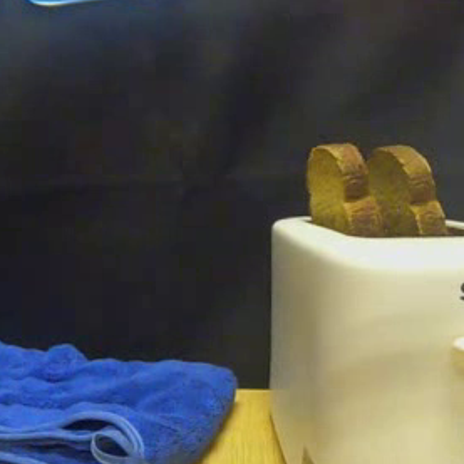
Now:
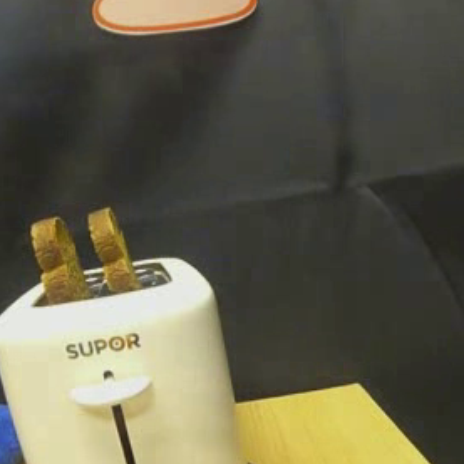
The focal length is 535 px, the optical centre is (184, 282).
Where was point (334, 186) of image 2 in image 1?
out of view
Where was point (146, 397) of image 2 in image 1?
out of view
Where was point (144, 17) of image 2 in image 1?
out of view
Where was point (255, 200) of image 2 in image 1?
out of view
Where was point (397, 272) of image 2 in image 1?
out of view
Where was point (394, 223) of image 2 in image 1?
out of view
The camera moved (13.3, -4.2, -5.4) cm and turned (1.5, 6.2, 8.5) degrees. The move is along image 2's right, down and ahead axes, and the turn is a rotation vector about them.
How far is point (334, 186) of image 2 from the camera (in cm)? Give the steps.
Same point in image 1: out of view, so can't triangulate
Depth ≈ 47.0 cm
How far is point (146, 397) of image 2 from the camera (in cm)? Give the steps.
Same point in image 1: out of view, so can't triangulate
Depth ≈ 24.8 cm
